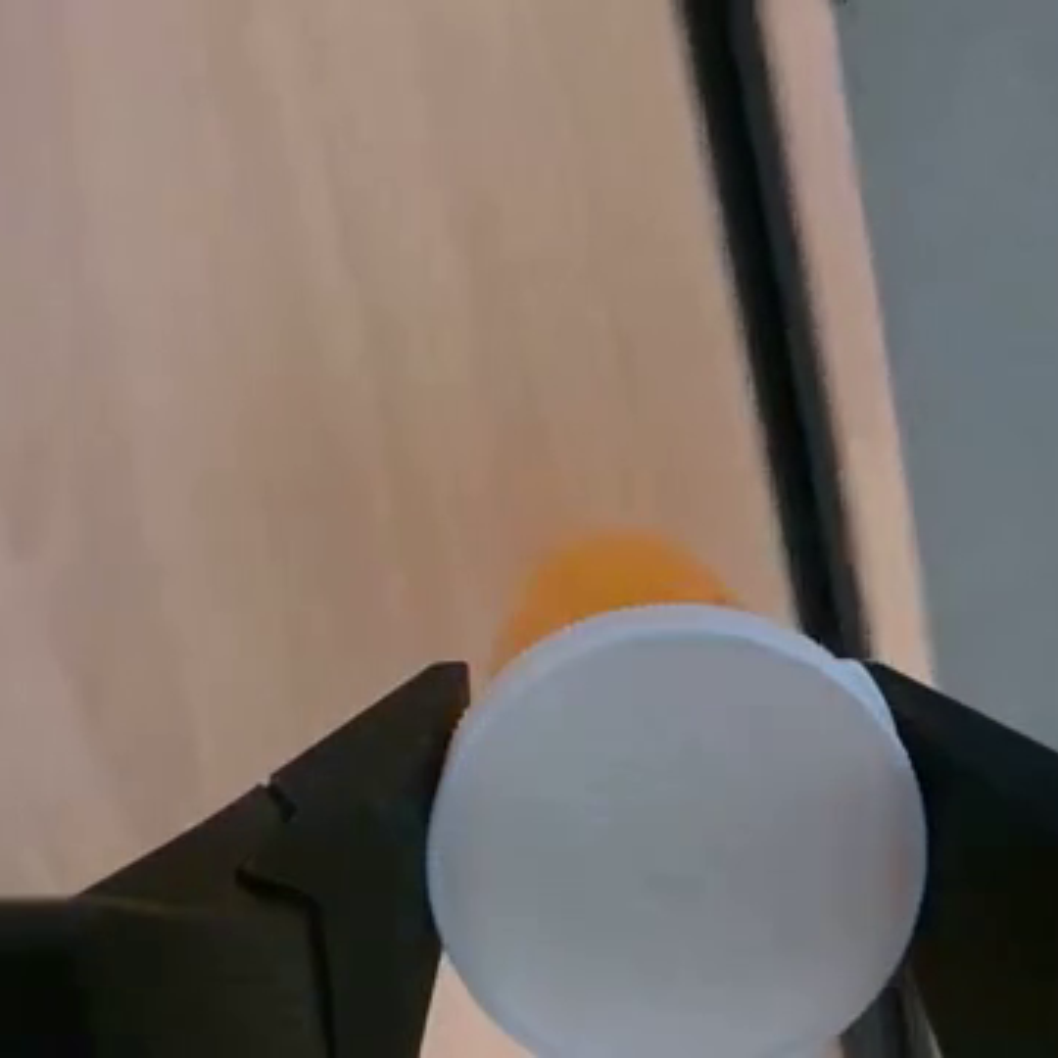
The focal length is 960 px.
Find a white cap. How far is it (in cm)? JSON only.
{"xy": [680, 827], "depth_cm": 8.3}
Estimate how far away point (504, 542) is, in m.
0.169
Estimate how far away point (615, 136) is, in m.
0.155
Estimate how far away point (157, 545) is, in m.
0.160
